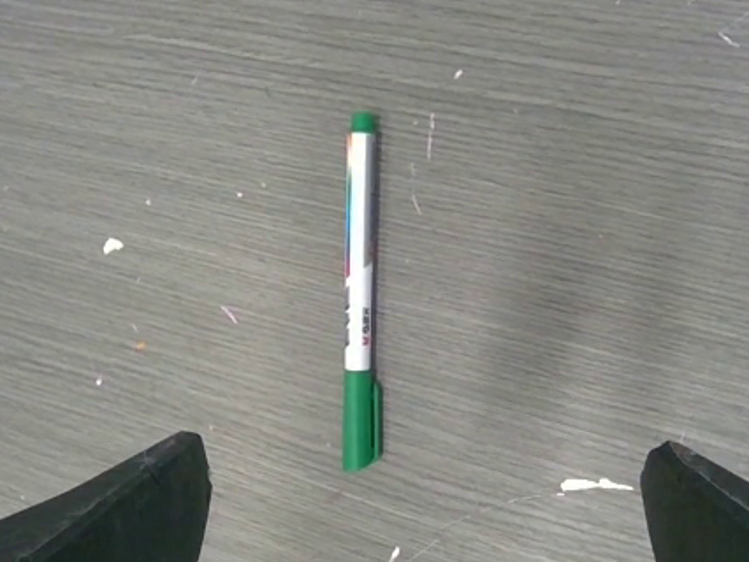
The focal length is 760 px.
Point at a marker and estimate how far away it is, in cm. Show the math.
Position in the image: (363, 390)
Endpoints: (363, 113), (363, 468)
Apparent span = 468 − 113 = 355 px
Physical span ≈ 14.0 cm
Depth = focal length × physical span ÷ apparent span = 760 × 14.0 ÷ 355 = 30.0 cm
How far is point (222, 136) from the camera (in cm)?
31.6
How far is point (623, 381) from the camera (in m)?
0.286
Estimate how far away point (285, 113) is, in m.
0.307
